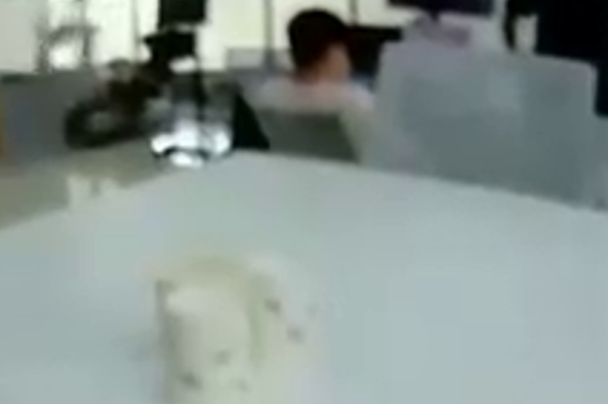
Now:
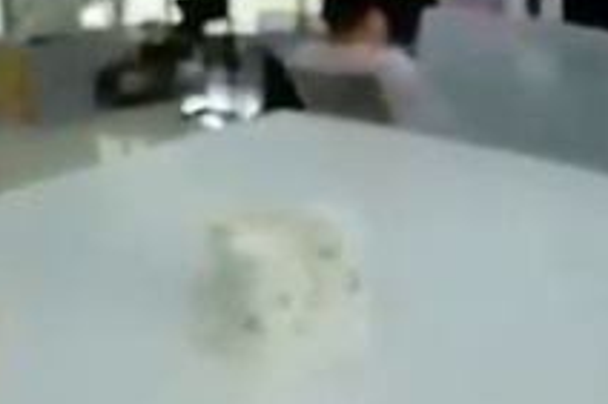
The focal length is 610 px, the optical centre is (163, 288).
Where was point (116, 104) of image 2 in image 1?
[86, 144]
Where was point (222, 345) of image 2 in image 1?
[170, 399]
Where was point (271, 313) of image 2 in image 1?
[210, 371]
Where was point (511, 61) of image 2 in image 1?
[475, 94]
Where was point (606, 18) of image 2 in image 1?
[575, 46]
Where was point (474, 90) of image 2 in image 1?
[436, 124]
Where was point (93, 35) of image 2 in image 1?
[62, 75]
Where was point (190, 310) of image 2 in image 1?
[142, 363]
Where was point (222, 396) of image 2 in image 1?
out of view
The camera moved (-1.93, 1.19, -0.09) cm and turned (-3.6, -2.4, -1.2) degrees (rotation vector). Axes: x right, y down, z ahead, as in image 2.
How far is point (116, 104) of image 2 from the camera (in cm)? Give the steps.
Match in image 1: (86, 144)
Lens distortion: too large to triangulate
Estimated depth ≈ 591.8 cm
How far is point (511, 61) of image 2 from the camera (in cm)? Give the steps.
Match in image 1: (475, 94)
Lens distortion: too large to triangulate
Estimated depth ≈ 94.3 cm
